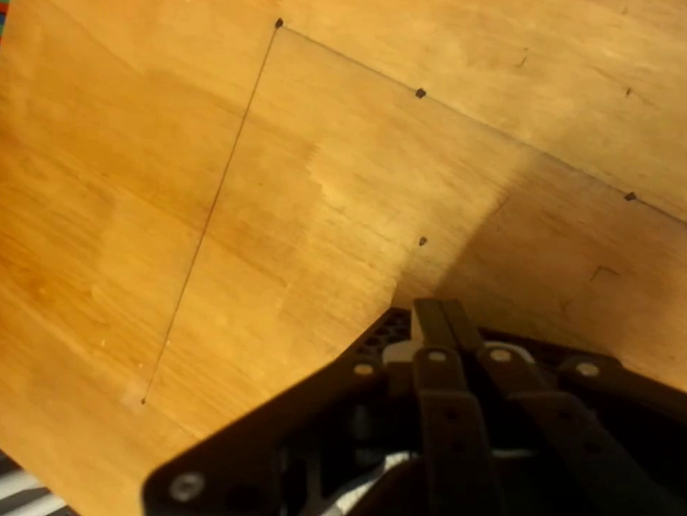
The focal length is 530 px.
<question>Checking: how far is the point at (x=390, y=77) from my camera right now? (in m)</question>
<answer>It's about 0.312 meters away.</answer>
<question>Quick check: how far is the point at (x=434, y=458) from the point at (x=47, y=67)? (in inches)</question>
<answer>Close to 17.0 inches.</answer>
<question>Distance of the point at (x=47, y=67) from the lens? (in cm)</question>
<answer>Around 39.9 centimeters.</answer>
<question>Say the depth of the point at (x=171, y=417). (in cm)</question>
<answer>It's roughly 41.6 centimeters from the lens.</answer>
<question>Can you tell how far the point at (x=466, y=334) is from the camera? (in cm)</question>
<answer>Roughly 14.9 centimeters from the viewpoint.</answer>
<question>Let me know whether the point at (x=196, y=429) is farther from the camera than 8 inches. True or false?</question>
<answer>true</answer>
